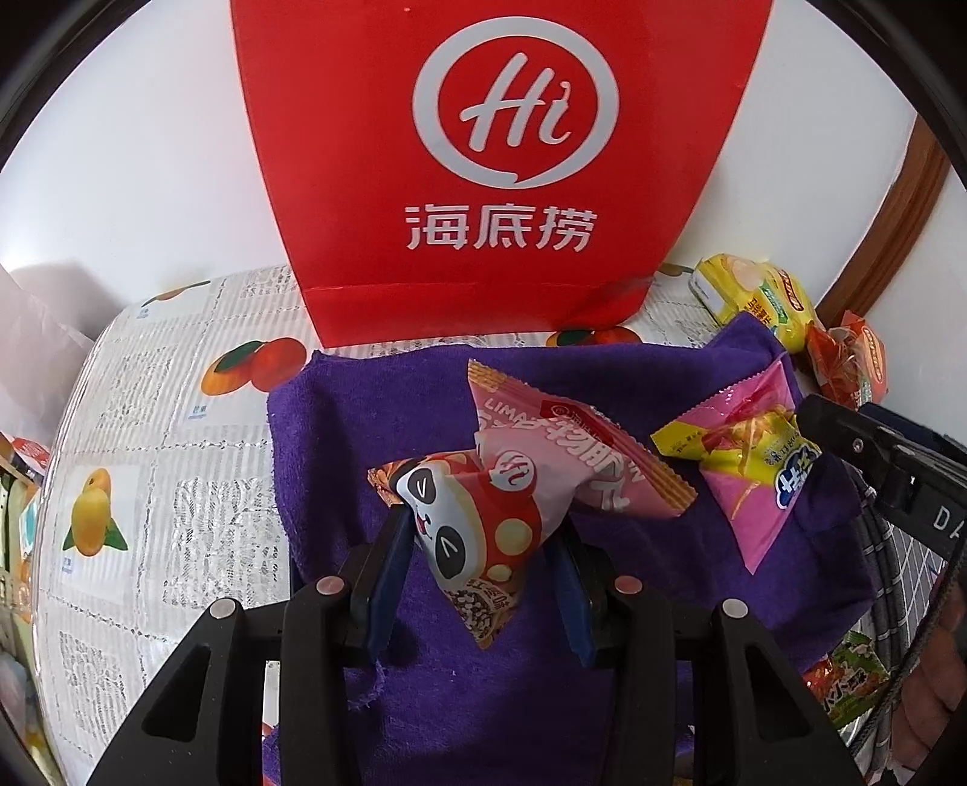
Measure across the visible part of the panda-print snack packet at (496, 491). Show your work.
Physical size: about 6.6 cm
Endpoints: (419, 545), (604, 417)
Apparent size = sqrt((604 - 419)^2 + (545 - 417)^2) = 225 px
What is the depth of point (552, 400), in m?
0.114
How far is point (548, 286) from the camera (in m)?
0.206
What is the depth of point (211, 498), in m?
0.169
